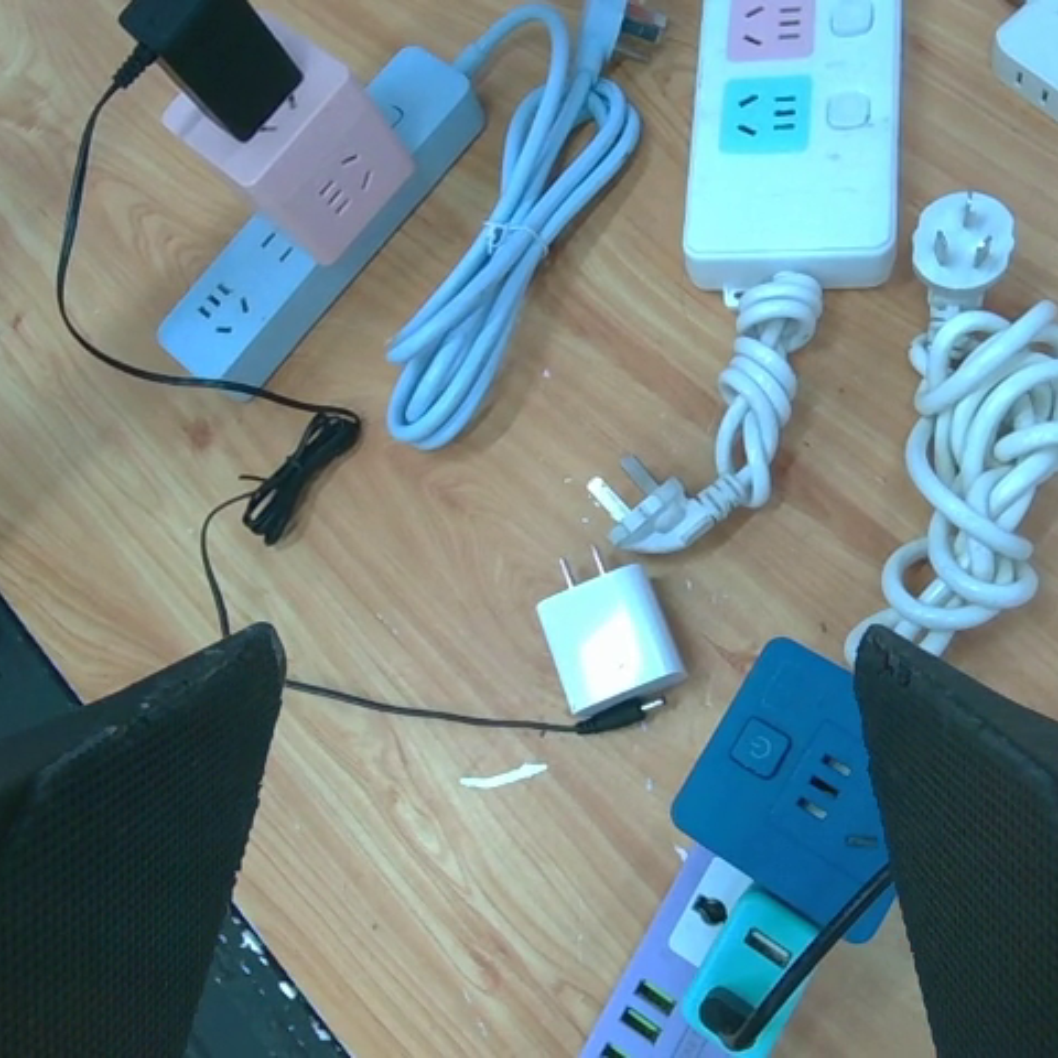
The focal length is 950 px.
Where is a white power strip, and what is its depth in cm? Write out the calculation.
Pixel: (790, 199)
Opposite edges: (690, 143), (897, 148)
Size in pixels = sqrt((897 - 690)^2 + (148 - 143)^2) = 207 px
Physical size: about 7.8 cm
Distance = focal length * physical size / size in pixels = 950 * 7.8 / 207 = 35.8 cm
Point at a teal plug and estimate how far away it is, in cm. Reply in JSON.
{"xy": [765, 935], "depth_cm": 25.2}
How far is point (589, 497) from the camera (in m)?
0.375
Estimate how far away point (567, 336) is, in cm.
39.5
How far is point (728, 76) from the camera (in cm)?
37.4
